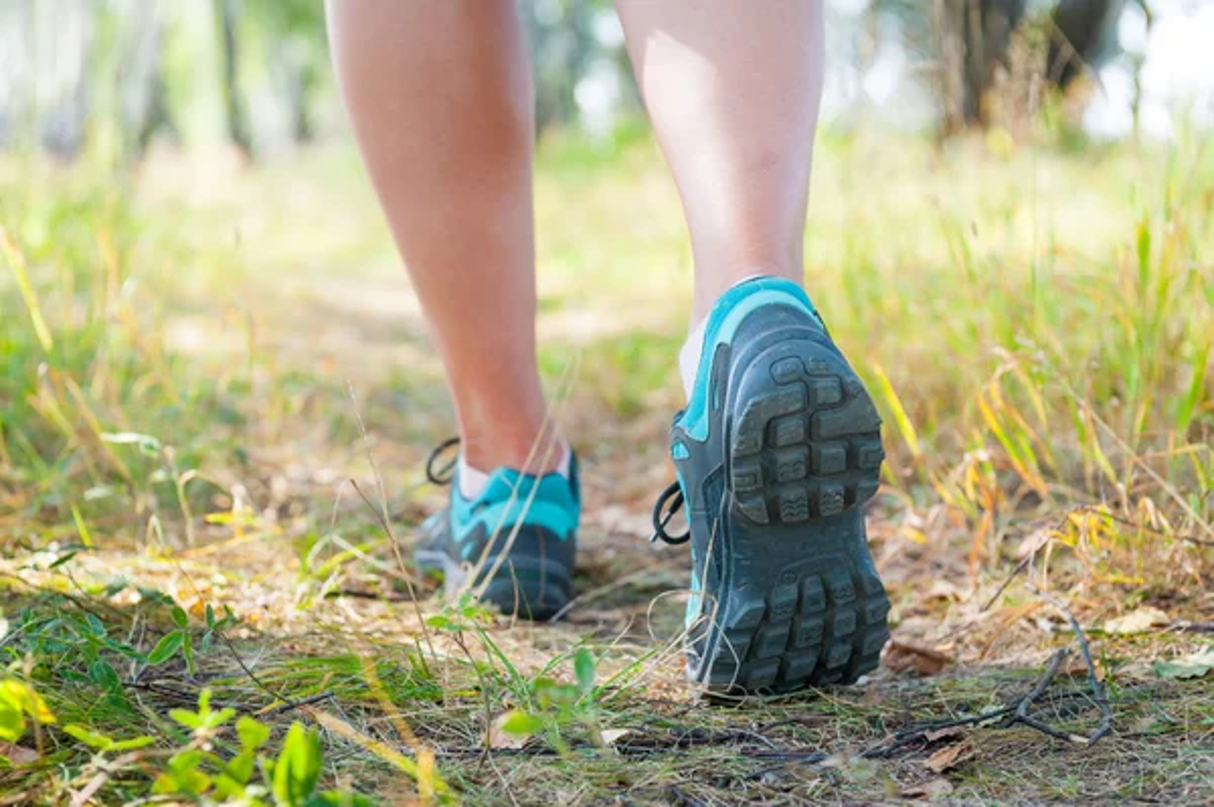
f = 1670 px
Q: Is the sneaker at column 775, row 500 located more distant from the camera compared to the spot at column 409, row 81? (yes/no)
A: no
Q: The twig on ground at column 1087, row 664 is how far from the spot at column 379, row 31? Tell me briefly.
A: Looks like 570 mm.
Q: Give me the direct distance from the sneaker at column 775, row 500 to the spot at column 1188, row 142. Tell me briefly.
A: They're about 623 mm apart.
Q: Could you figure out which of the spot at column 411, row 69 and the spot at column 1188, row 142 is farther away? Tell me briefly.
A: The spot at column 1188, row 142 lies farther out.
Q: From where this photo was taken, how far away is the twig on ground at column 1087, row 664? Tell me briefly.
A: The twig on ground at column 1087, row 664 sits about 925 mm away.
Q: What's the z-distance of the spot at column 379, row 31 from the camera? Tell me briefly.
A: Roughly 1045 mm.
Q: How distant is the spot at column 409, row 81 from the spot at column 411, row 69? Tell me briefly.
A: Roughly 8 mm.
